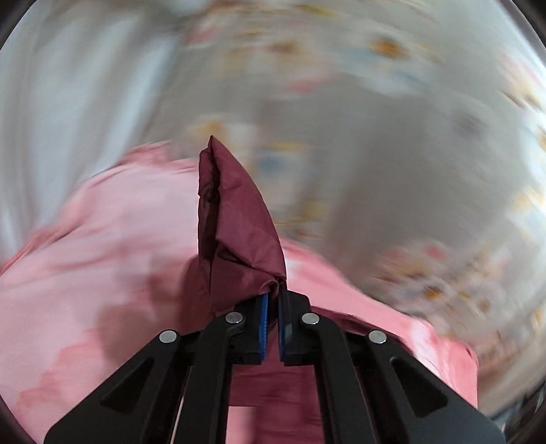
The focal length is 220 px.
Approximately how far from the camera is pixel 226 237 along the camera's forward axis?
10.1cm

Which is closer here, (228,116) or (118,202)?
(118,202)

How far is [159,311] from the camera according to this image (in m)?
0.279

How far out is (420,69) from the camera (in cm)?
25.0

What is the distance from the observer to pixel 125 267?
280 mm

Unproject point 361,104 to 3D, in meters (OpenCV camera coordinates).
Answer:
(0.163, -0.215, 0.331)

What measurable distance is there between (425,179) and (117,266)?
0.583 metres

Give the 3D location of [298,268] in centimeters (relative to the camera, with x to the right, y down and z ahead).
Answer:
(6.4, 11.6, 52.6)

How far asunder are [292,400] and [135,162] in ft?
1.851

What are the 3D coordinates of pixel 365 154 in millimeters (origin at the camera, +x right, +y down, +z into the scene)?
(179, -131, 379)

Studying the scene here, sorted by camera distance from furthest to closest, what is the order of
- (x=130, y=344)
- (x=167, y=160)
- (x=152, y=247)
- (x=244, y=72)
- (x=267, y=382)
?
(x=167, y=160) → (x=244, y=72) → (x=152, y=247) → (x=267, y=382) → (x=130, y=344)

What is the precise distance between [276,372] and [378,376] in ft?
0.973

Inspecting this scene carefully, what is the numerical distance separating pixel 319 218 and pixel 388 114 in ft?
0.907

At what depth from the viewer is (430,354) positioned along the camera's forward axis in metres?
0.487

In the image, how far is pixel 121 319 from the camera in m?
0.236

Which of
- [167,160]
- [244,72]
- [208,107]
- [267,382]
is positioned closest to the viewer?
[267,382]

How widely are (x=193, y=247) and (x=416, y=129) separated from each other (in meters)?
0.469

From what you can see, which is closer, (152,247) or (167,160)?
(152,247)

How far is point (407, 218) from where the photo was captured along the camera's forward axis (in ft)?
1.336

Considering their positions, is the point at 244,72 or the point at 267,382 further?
the point at 244,72

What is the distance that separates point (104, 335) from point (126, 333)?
3.5 cm

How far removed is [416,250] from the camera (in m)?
0.437

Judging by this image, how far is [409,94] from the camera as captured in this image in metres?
0.285
